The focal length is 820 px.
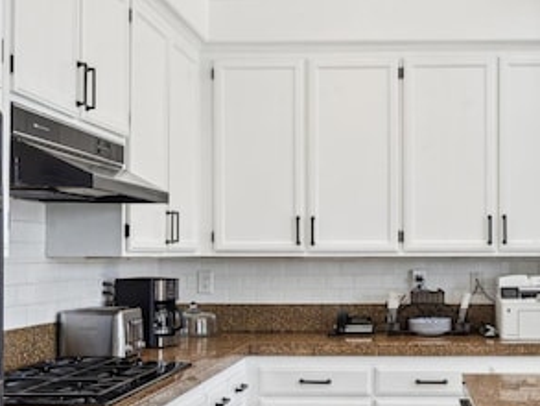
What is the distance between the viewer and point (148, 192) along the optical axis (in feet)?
9.80

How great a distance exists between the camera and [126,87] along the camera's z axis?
10.4 feet

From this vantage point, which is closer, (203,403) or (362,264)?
(203,403)

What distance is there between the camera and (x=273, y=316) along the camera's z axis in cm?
434

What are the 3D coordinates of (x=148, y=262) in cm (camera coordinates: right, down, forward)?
(-62, 31, 434)

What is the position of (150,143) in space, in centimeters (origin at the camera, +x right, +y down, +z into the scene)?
(-47, -24, 344)

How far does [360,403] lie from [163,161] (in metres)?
1.36

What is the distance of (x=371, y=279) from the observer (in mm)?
4294

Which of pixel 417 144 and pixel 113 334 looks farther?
pixel 417 144

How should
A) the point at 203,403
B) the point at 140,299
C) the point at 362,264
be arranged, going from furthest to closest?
the point at 362,264, the point at 140,299, the point at 203,403

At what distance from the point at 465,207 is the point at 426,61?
2.40ft

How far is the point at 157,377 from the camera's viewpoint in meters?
2.71

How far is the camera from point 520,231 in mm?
3846

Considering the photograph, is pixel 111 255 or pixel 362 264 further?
pixel 362 264

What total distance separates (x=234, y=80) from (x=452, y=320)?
5.31 feet

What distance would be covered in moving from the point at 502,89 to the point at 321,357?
1543mm

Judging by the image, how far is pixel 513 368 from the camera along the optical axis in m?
3.57

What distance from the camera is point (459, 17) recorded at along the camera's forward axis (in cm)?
393

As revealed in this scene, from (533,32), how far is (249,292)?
194 cm

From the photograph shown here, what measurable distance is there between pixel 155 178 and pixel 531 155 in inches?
69.4

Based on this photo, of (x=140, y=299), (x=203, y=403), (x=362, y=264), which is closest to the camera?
(x=203, y=403)

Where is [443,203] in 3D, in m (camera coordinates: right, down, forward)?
(0.84, 0.00, 3.92)

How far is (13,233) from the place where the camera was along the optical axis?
9.95ft
